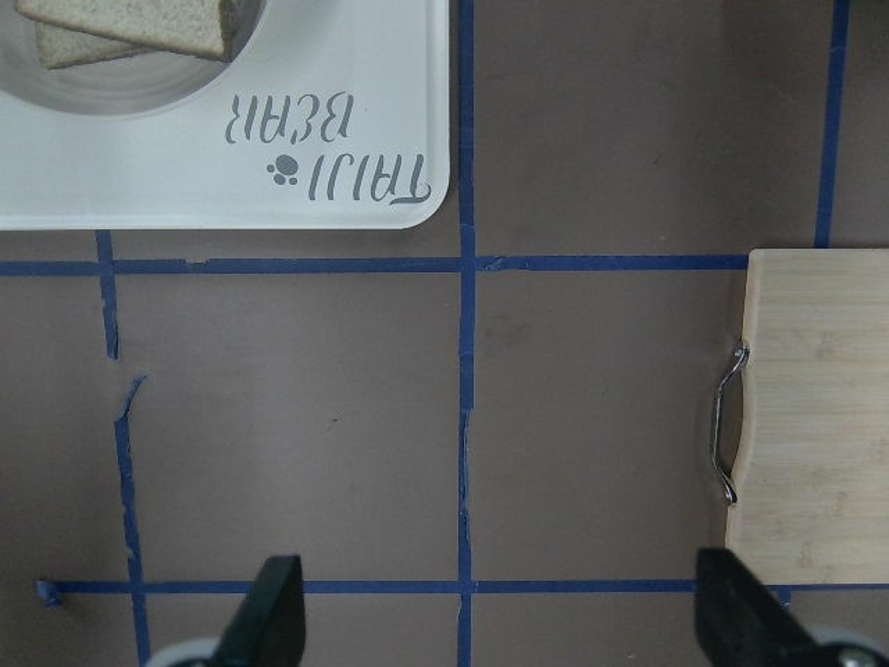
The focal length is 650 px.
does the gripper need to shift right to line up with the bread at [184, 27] No.
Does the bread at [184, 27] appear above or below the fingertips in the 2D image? Above.
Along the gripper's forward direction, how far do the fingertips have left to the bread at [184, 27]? Approximately 238 millimetres.
